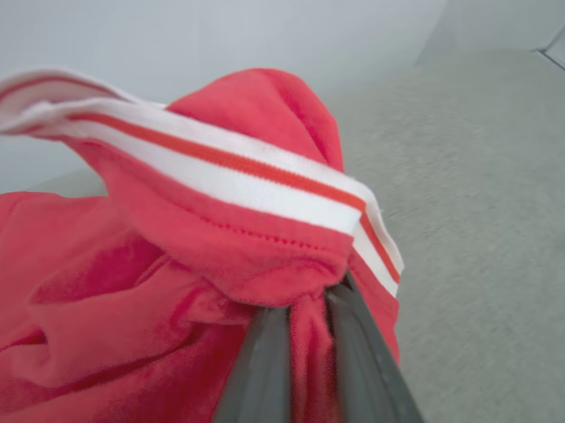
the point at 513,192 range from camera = 260 millimeters.
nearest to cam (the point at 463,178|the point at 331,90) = The point at 463,178.
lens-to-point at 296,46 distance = 388 millimeters.
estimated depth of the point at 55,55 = 274 millimeters.
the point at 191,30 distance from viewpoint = 312 millimeters.
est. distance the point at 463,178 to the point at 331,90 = 295 millimeters.
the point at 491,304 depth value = 204 millimeters.
